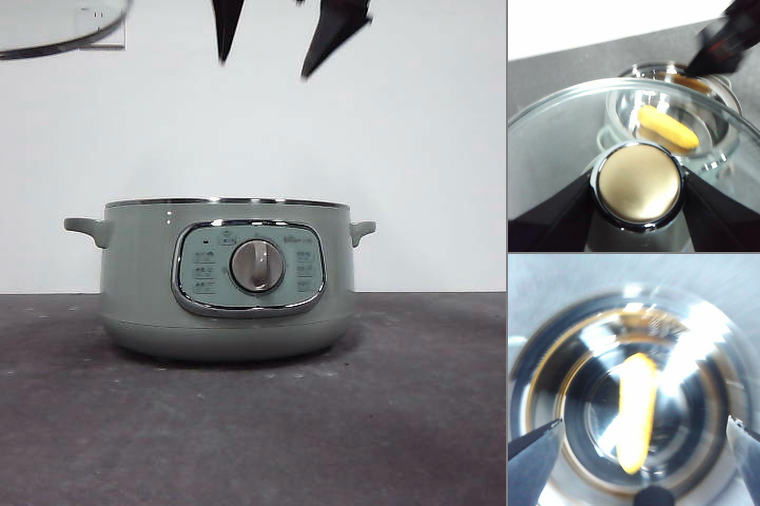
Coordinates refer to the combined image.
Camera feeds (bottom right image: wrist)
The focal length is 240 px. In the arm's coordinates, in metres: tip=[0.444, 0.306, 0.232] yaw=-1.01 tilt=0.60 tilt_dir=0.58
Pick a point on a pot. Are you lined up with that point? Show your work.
Pot: pixel (680, 393)
Going straight down, the gripper lands at: (650, 429)
Error right in the image ≈ 0.039 m
Error up in the image ≈ 0.050 m
Image right, in the arm's axes = (cos(yaw), sin(yaw)) = (cos(-1.01), sin(-1.01)) = (0.532, -0.847)
Image up, in the arm's axes = (-sin(yaw), cos(yaw)) = (0.847, 0.532)
Move = error right · image right + error up · image up = 0.039 · (0.532, -0.847) + 0.050 · (0.847, 0.532) = (0.063, -0.006) m
New position = tip + move = (0.444, 0.306) + (0.063, -0.006) = (0.507, 0.300) m
Distance to move = √(0.063² + (-0.006)²) = 0.063 m
Lined up (within 0.02 m)? 0.063 ≥ 0.02, so no
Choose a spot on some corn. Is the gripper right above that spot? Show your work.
Corn: pixel (636, 411)
Going straight down, the gripper lands at: (650, 429)
Error right in the image ≈ -0.016 m
Error up in the image ≈ 0.020 m
Image right, in the arm's axes = (cos(yaw), sin(yaw)) = (cos(-1.01), sin(-1.01)) = (0.532, -0.847)
Image up, in the arm's axes = (-sin(yaw), cos(yaw)) = (0.847, 0.532)
Move = error right · image right + error up · image up = -0.016 · (0.532, -0.847) + 0.020 · (0.847, 0.532) = (0.008, 0.024) m
New position = tip + move = (0.444, 0.306) + (0.008, 0.024) = (0.452, 0.330) m
Distance to move = √(0.008² + 0.024²) = 0.025 m
Lined up (within 0.02 m)? 0.025 ≥ 0.02, so no
